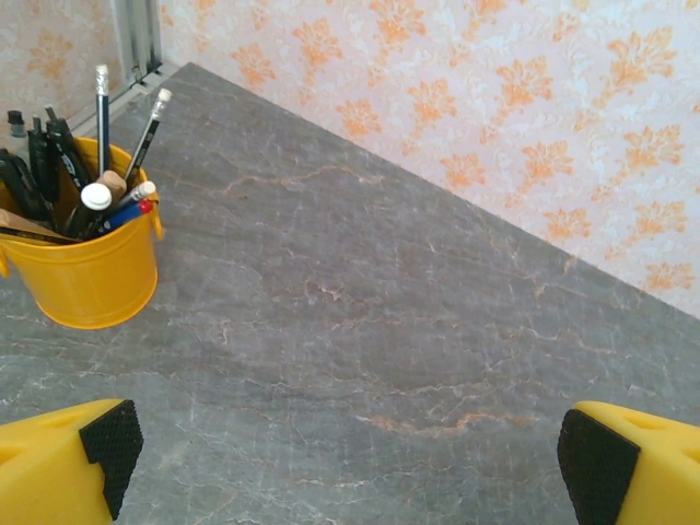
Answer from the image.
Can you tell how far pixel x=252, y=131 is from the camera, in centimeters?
Approximately 51.0 centimeters.
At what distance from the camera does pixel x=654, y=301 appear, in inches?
Approximately 21.6 inches.
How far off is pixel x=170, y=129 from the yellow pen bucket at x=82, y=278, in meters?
Approximately 0.252 meters.
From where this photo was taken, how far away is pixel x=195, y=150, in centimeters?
Approximately 46.9 centimeters.
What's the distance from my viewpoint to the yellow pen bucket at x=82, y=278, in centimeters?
Approximately 28.1 centimeters.
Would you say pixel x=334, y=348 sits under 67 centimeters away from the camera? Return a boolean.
True
